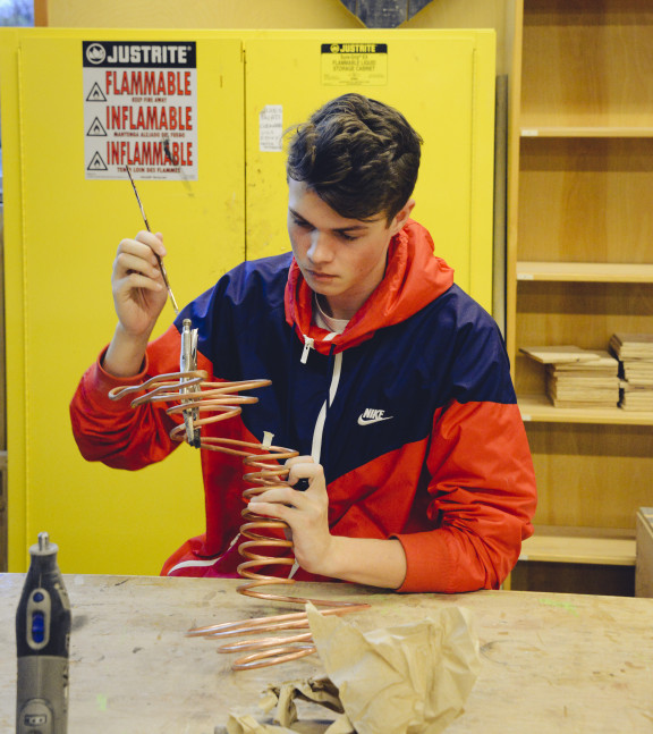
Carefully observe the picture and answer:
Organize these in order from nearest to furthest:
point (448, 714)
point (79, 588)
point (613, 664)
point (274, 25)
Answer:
point (448, 714) < point (613, 664) < point (79, 588) < point (274, 25)

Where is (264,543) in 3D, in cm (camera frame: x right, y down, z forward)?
(-9, 27, 125)

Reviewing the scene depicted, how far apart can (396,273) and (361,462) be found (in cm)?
35

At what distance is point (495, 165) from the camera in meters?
2.94

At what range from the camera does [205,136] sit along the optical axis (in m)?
2.74

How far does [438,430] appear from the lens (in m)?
1.49

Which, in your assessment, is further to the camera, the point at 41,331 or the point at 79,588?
the point at 41,331

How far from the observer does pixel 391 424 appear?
4.98ft

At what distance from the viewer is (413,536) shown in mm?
1364

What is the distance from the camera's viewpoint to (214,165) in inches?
108

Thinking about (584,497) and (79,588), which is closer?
(79,588)

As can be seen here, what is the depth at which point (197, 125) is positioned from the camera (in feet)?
9.00

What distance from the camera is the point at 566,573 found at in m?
3.33

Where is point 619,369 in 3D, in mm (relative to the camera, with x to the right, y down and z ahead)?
(1056, 8, 2965)

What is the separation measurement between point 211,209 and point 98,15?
1156mm

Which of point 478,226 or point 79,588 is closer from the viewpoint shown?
point 79,588

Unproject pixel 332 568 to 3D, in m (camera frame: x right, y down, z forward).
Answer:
(0.01, 0.32, 1.29)

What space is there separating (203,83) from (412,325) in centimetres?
158

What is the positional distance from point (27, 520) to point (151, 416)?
60.8 inches

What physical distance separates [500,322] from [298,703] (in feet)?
6.69

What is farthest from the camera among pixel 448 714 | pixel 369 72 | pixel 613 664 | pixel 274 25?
pixel 274 25

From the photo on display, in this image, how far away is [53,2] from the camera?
10.8 feet

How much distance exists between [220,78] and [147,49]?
0.26m
